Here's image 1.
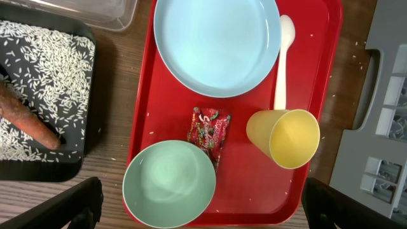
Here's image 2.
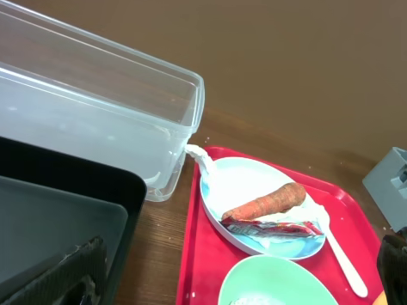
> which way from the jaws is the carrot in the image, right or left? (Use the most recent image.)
Right.
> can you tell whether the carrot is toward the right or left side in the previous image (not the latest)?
Left.
